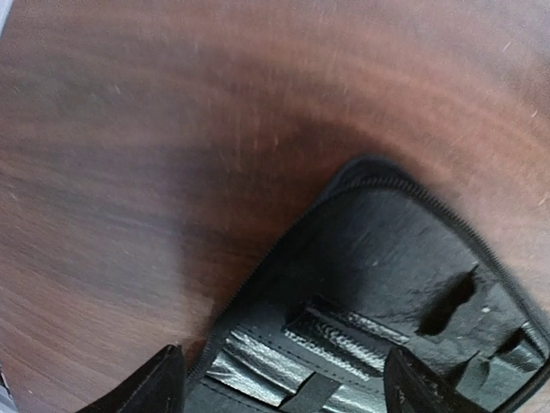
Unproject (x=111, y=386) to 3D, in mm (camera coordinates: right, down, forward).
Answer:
(-102, 102, 131)

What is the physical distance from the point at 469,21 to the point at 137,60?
0.525 feet

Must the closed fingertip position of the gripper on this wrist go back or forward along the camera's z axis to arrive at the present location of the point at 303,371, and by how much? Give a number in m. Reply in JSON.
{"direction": "forward", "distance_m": 0.029}

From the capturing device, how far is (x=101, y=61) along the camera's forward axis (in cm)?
9.9

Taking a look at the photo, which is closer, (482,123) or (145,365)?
(145,365)

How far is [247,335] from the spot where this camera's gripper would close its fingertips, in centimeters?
3.0

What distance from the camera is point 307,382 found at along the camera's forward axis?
4.90 inches

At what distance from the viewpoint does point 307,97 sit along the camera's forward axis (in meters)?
0.11

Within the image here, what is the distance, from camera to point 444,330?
11.8cm

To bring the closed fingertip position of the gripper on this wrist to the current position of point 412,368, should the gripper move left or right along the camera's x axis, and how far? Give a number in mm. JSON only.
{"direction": "right", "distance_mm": 39}

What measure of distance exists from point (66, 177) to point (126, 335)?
0.270ft

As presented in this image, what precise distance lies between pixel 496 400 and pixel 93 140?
0.28 m

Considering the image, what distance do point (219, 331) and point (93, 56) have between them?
138 millimetres

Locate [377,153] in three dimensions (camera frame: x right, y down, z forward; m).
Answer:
(0.039, -0.025, 0.113)

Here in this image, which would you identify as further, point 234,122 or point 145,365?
point 234,122

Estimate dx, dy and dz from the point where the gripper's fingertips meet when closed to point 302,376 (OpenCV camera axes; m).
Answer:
(0.009, 0.024, 0.030)

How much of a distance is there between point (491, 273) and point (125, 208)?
0.17 metres

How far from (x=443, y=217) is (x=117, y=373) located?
18.7cm

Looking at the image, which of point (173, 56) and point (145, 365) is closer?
point (145, 365)

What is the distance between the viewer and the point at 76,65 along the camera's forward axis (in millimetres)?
98

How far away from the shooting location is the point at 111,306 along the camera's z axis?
0.396 ft

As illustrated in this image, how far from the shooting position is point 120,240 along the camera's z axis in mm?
115

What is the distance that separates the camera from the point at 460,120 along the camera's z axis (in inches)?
4.41

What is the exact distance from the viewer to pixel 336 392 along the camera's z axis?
4.99 inches

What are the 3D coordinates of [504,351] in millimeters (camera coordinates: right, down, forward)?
(131, 80, 123)
